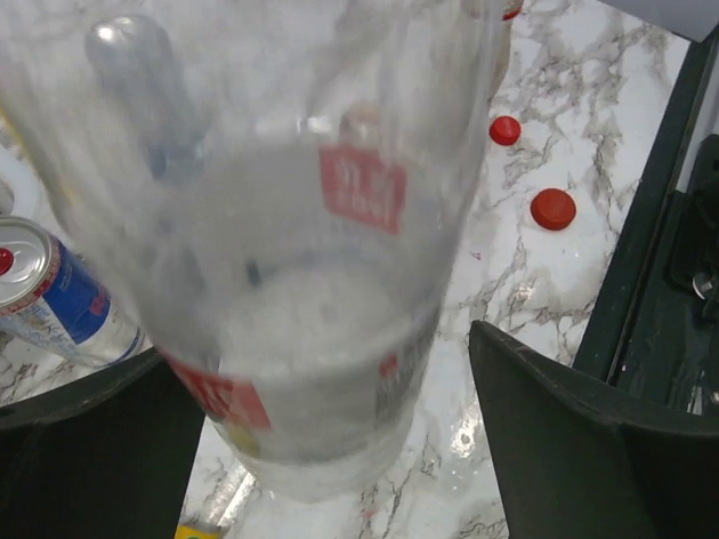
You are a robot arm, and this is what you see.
Operator: I want the one farther from the camera, point (x=483, y=297) or point (x=182, y=444). Answer in JSON.
Robot: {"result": "point (x=483, y=297)"}
Operator: is point (x=474, y=233) more distant from the lens than point (x=555, y=380)
Answer in JSON.
Robot: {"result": true}
Operator: Give the depth of point (x=549, y=491) relative to the camera. Give it in cm. Answer in JSON.
Robot: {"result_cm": 8.8}
Operator: So how far away from us is point (x=450, y=472) in this picture? Give it in cm. Answer in JSON.
Robot: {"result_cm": 31.7}
Operator: Work out how far point (x=582, y=139) is from the camera's viewpoint. Give it in cm. Answer in JSON.
Robot: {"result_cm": 45.9}
Operator: Measure how far point (x=555, y=380) and point (x=483, y=297) are from each other. Give it in cm. Answer in JSON.
Robot: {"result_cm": 29.1}
